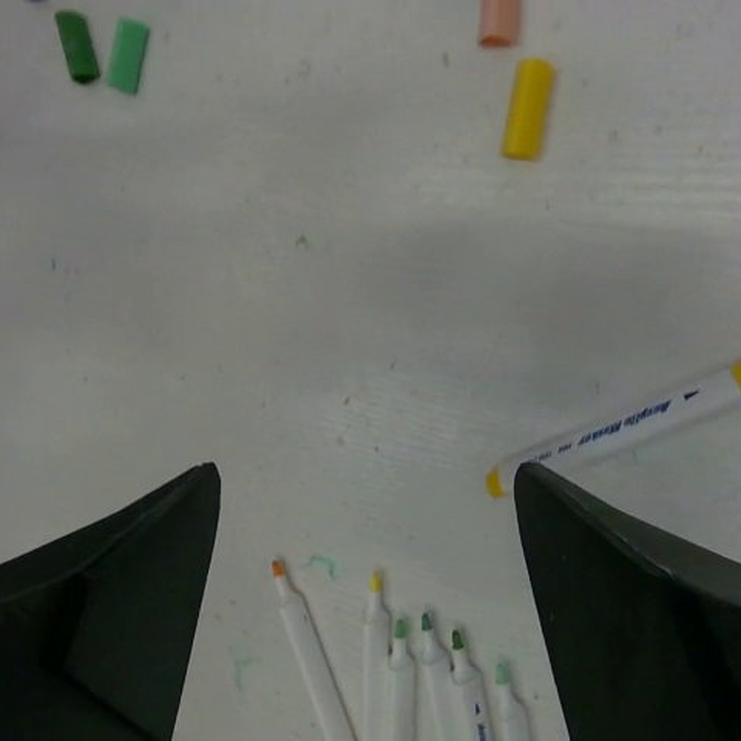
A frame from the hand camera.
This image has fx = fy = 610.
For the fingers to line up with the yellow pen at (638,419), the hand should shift ninety-five millimetres right.
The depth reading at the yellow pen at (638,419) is two hundred twelve millimetres.
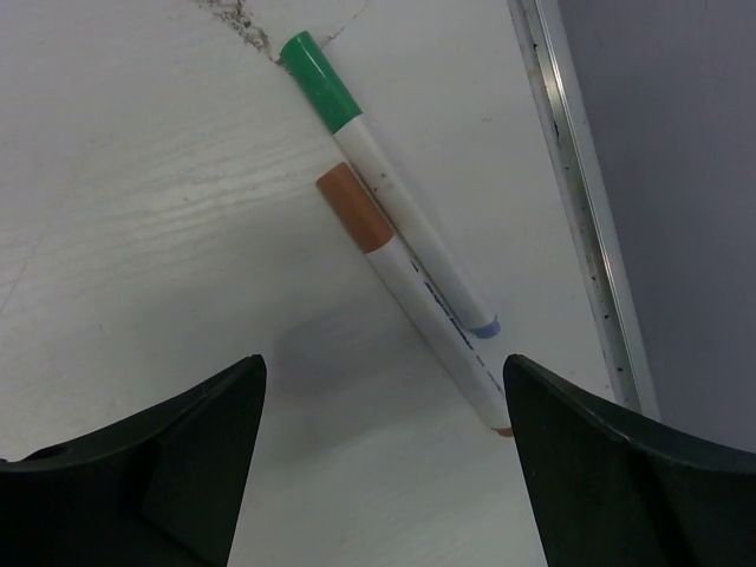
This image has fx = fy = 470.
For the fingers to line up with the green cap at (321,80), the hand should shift twenty millimetres left.
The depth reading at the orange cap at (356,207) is one hundred fifty-nine millimetres.
